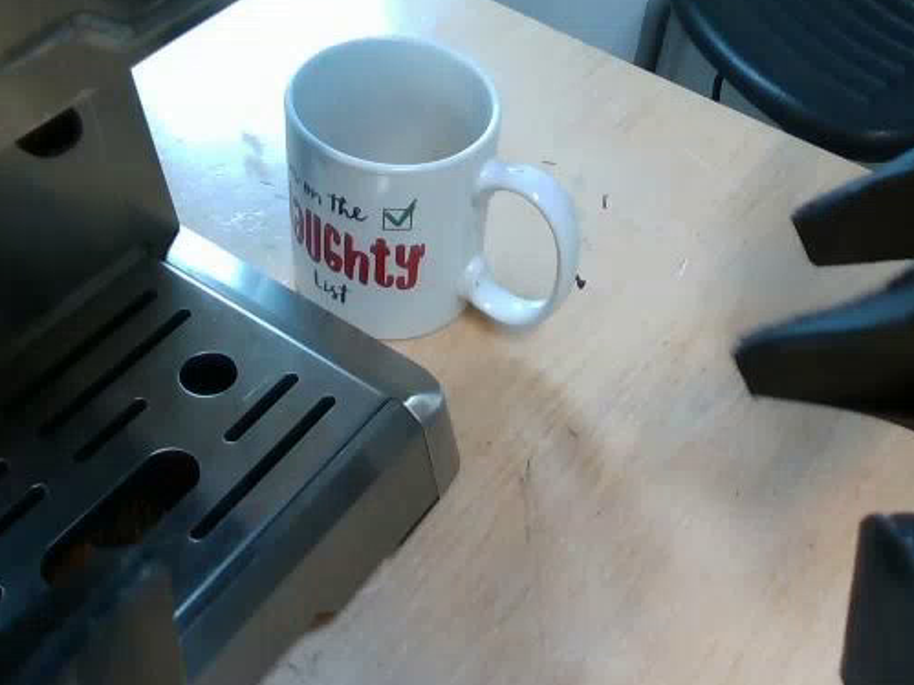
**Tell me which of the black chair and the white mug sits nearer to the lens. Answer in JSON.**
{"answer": "white mug"}

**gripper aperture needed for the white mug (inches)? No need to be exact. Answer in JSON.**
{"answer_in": 4}

